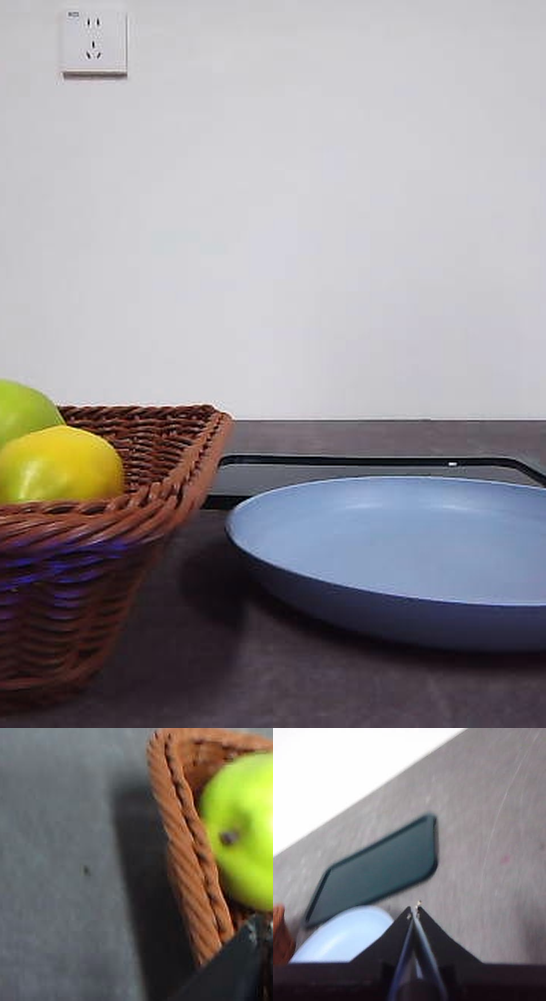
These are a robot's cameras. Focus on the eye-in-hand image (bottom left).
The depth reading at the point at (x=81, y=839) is 0.32m.
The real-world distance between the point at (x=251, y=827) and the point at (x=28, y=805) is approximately 0.12m.
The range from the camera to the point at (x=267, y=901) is 0.27m.
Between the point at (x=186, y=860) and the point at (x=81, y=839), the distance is 0.10m.
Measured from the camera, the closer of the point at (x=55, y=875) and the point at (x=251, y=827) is the point at (x=251, y=827).
